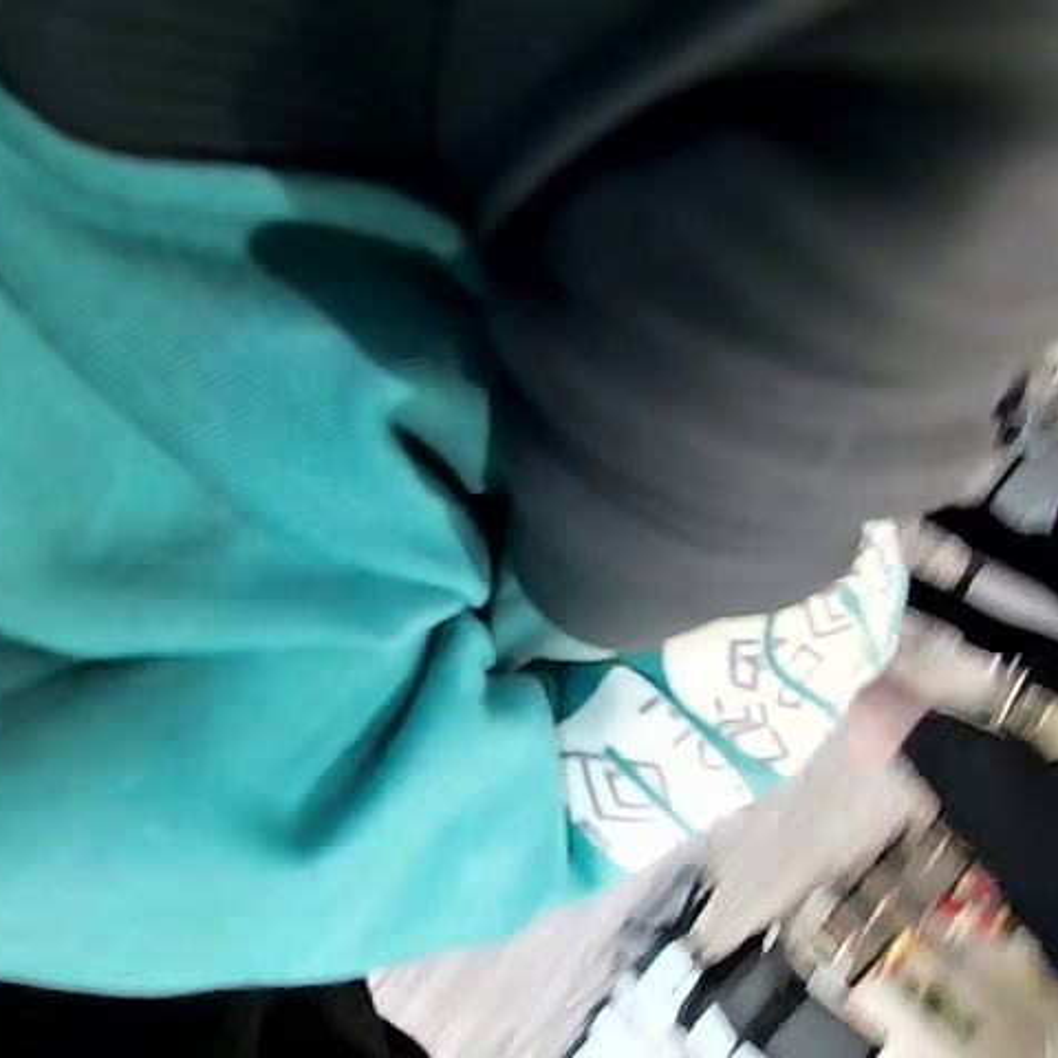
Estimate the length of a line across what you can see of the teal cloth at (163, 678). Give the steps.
Real size ≈ 11.3 cm
Edge pixels: (163, 164), (163, 992)
Size in pixels = 992 − 164 = 828 px
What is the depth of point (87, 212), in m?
0.08
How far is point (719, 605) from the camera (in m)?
0.10
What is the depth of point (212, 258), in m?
0.08
